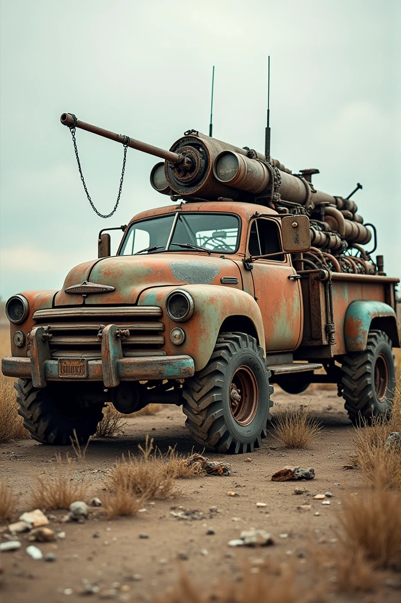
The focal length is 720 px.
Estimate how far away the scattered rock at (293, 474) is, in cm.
589.1
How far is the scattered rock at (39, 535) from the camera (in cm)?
403.1
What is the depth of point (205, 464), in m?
6.129
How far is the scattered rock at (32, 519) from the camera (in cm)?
434.0
